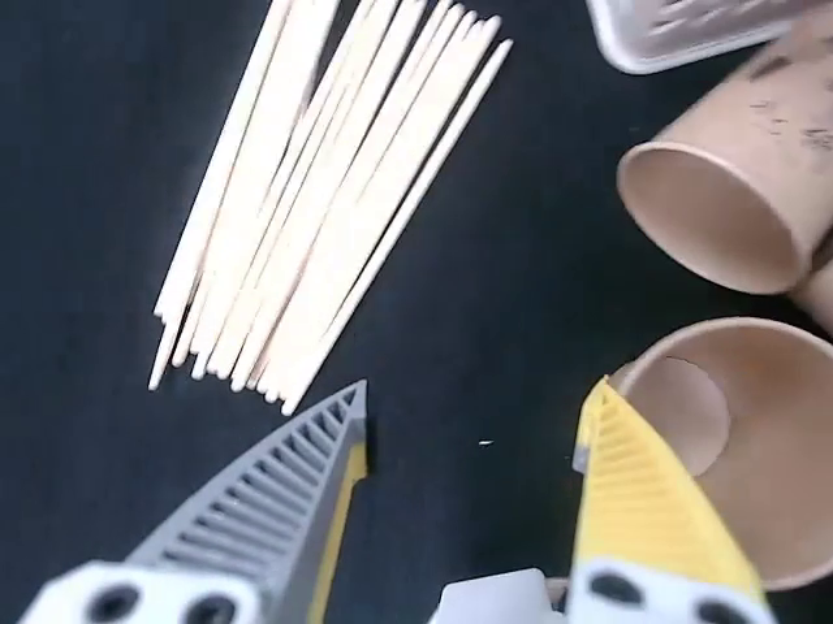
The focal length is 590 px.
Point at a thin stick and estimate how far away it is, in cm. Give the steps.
Pixel: (482, 85)
Edges: (282, 413), (509, 41)
Span in the image = sqrt((509 - 282)^2 + (413 - 41)^2) = 436 px
Actual span ≈ 19.6 cm
Depth = focal length * actual span / span in the image = 590 * 19.6 / 436 = 26.5 cm
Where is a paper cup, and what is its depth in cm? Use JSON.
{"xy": [736, 390], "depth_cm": 23.6}
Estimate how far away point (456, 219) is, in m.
0.266
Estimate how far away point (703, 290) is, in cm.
24.9
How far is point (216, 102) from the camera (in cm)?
28.4
